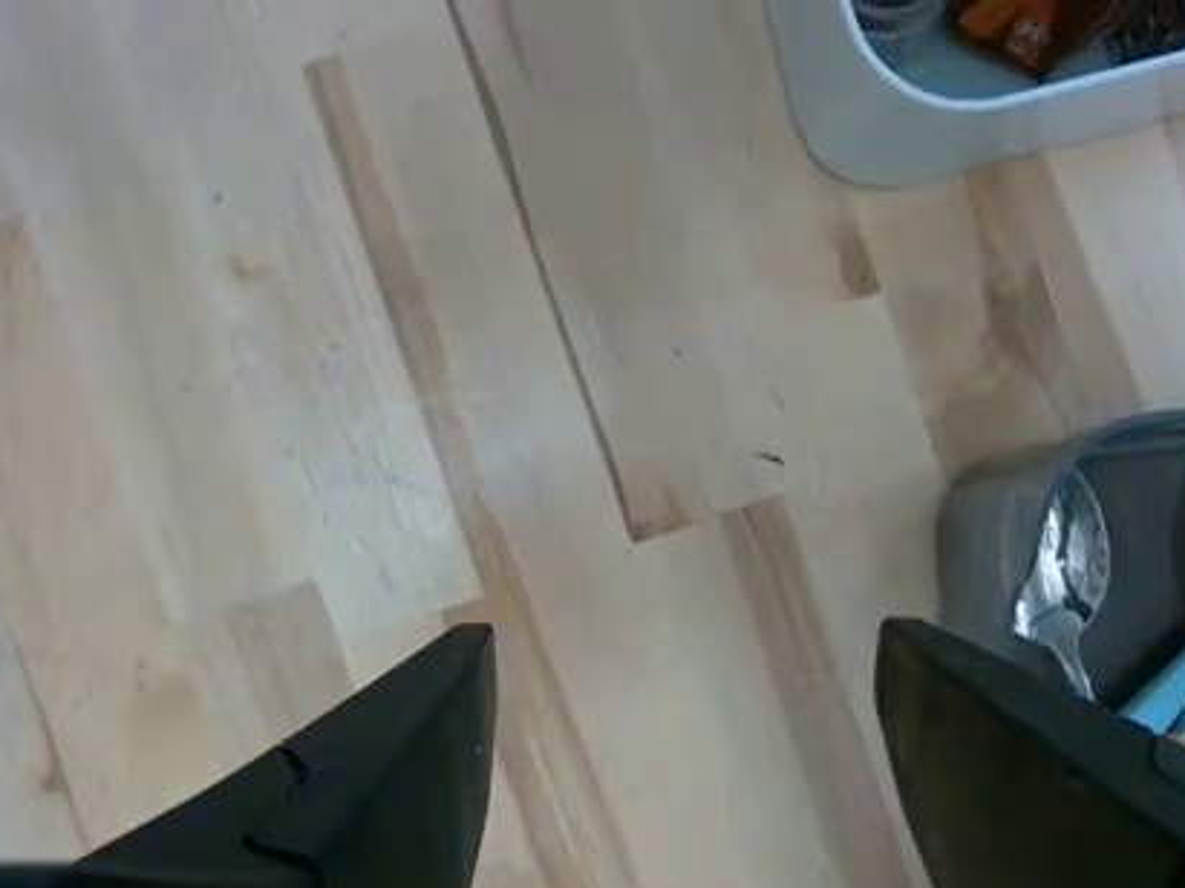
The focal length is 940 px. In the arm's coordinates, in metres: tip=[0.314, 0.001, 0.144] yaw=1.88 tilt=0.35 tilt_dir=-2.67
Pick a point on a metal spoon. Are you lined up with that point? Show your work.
Metal spoon: at (1068, 580)
Where the gripper would land: (688, 570)
Gap right in the picture ≈ 0.097 m
Gap up in the picture ≈ -0.001 m
Picture right, in the arm's axes = (cos(yaw), sin(yaw)) = (cos(1.88), sin(1.88)) = (-0.304, 0.953)
Picture up, in the arm's axes = (-sin(yaw), cos(yaw)) = (-0.953, -0.304)
Move = gap right × picture right + gap up × picture up = 0.097 × (-0.304, 0.953) + (-0.001) × (-0.953, -0.304) = (-0.029, 0.093) m
New position = tip + move = (0.314, 0.001) + (-0.029, 0.093) = (0.285, 0.094) m
Distance to move = √((-0.029)² + 0.093²) = 0.097 m
Lined up (within 0.02 m)? 0.097 ≥ 0.02, so no
